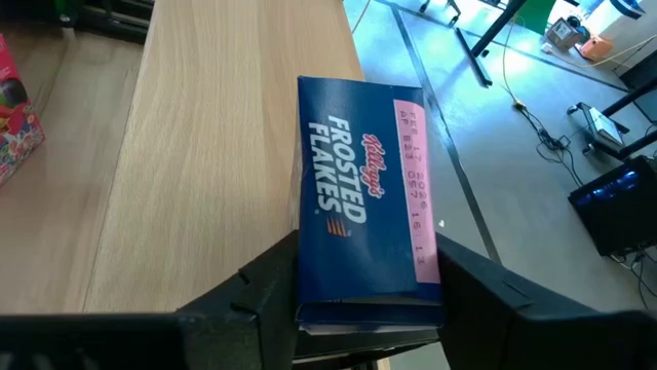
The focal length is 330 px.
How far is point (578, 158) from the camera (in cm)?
274.7
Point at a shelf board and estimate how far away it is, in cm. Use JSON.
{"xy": [196, 154], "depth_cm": 22.0}
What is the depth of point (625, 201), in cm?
207.2
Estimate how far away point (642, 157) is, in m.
2.049
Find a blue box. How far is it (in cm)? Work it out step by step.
Location: (364, 222)
Endpoints: (301, 206), (431, 206)
Size in the image = 431 - 301 = 130 px
Actual size ≈ 3.5 cm
Depth = focal length * actual size / size in the image = 330 * 3.5 / 130 = 8.9 cm
